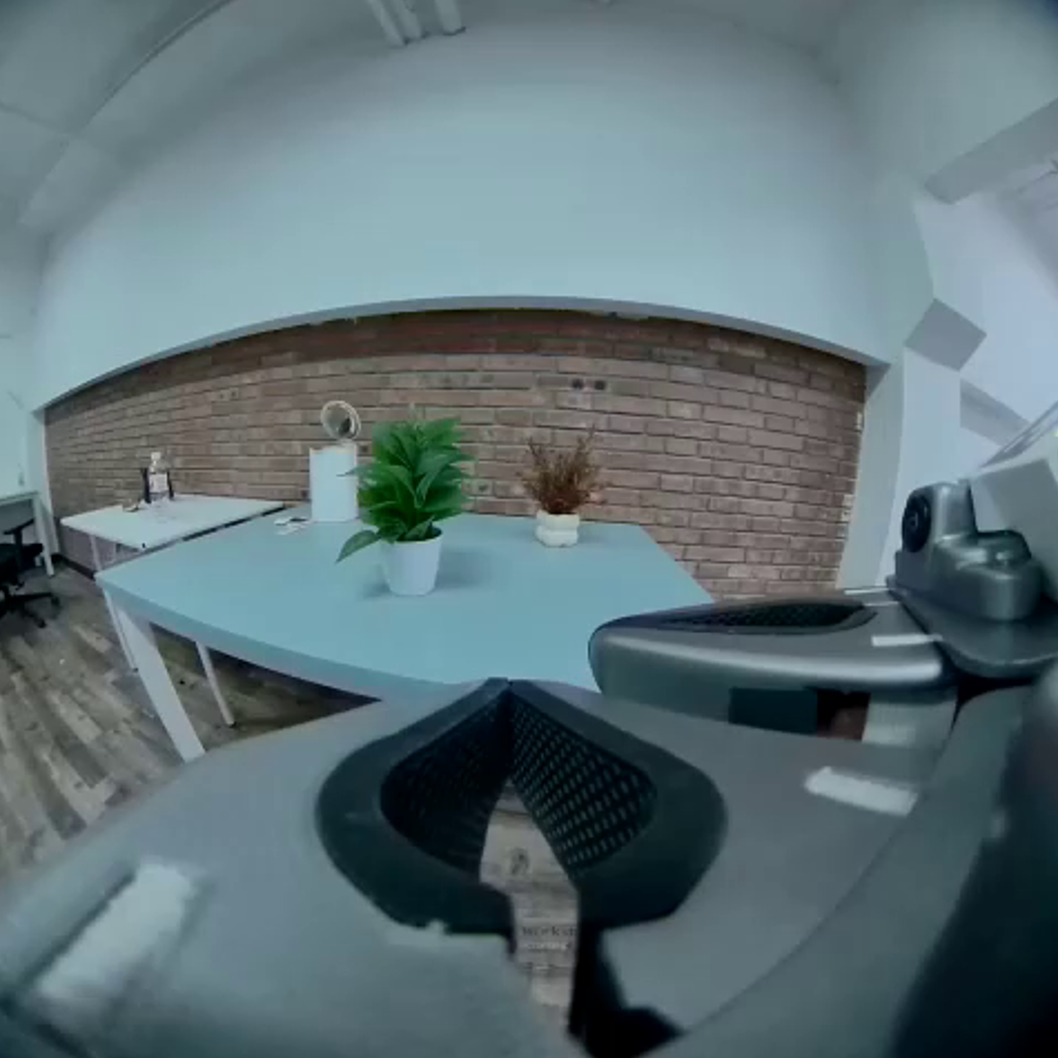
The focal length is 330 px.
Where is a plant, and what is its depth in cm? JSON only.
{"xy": [410, 488], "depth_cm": 44.1}
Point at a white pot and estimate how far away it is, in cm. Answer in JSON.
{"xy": [410, 562], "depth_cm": 48.8}
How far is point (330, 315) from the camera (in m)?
0.93
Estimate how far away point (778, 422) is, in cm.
89.7
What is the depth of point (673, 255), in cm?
72.6
